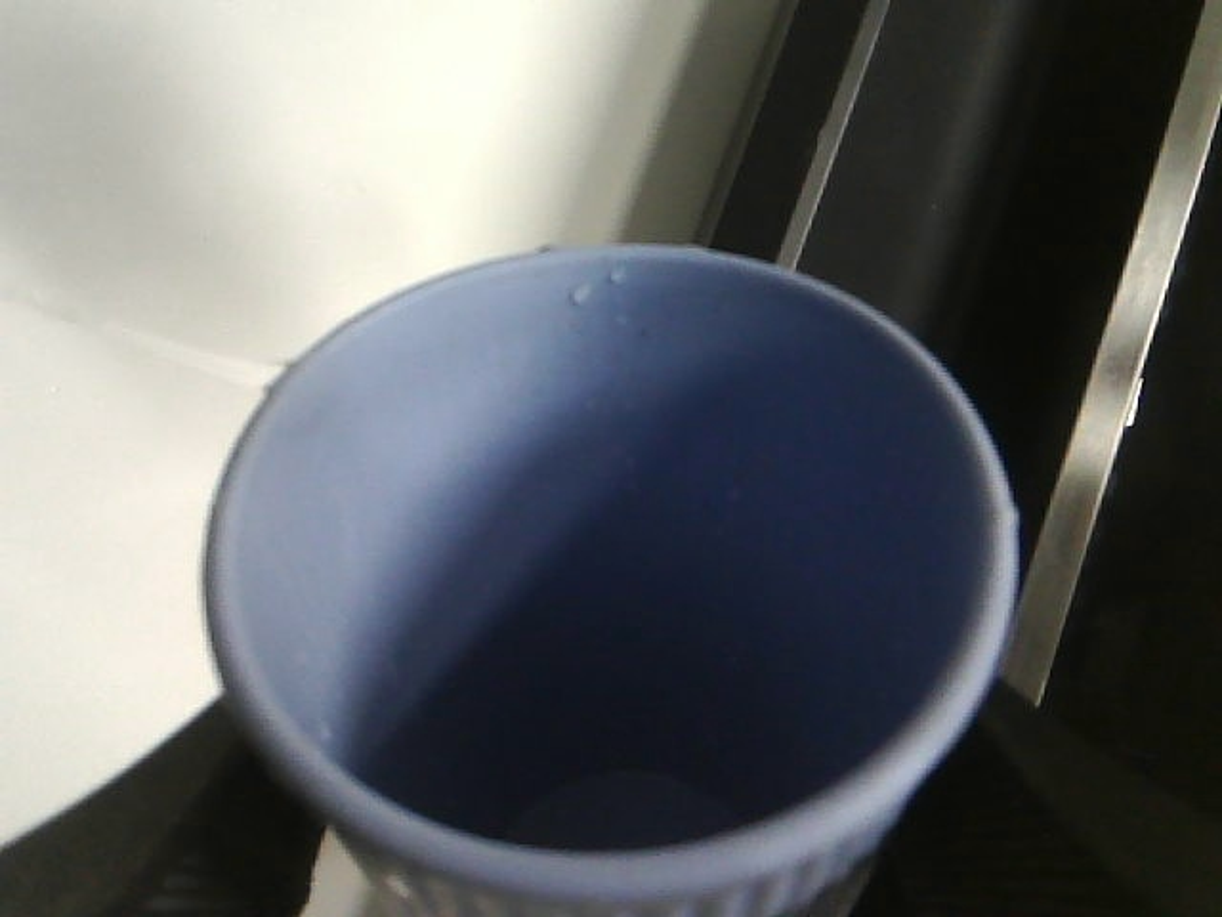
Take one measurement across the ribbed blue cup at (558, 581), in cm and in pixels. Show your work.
Physical size ~ 7.1 cm
Edges: (205, 581), (1014, 581)
Size in pixels = 1014 - 205 = 809 px
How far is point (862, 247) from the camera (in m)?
0.324
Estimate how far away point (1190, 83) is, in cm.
29.8
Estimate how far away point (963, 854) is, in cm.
9.1
